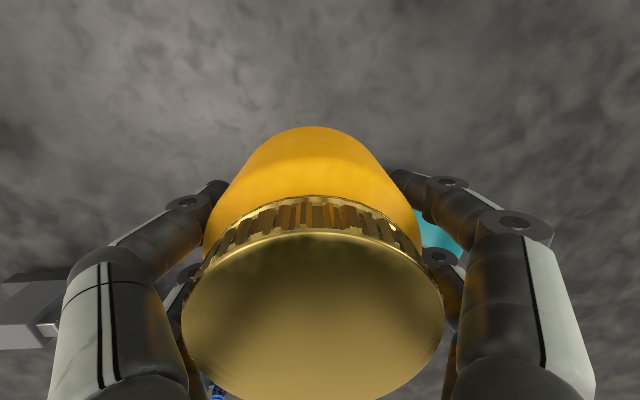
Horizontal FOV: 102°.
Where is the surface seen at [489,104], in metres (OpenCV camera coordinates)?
(0.189, -0.107, 0.291)

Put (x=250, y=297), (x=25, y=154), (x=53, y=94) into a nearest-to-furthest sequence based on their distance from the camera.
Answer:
(x=250, y=297), (x=53, y=94), (x=25, y=154)

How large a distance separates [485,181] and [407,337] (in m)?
0.322

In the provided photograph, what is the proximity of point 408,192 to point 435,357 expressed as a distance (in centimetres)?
51.1

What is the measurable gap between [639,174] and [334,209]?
0.478 metres

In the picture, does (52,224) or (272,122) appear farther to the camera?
(52,224)

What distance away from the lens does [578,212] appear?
354 mm

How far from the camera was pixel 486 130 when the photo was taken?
304 millimetres

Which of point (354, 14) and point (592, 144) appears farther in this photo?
point (592, 144)

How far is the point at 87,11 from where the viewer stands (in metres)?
0.250

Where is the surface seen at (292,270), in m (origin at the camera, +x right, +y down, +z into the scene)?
(-0.007, 0.017, 0.065)

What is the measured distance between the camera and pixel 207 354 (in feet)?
0.254

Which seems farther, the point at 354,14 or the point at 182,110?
the point at 182,110

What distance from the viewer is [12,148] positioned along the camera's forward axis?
0.307 meters

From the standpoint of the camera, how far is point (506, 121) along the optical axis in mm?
300

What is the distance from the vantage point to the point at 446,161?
1.050 ft

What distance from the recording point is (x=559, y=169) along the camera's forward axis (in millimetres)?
326

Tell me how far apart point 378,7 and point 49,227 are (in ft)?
1.610

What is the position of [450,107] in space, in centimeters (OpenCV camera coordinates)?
(14.6, -10.4, 29.2)

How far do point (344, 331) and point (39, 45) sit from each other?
0.394 metres

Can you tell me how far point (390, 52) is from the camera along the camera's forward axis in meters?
0.268

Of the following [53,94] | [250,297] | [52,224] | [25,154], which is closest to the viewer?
[250,297]

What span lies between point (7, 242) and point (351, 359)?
530mm
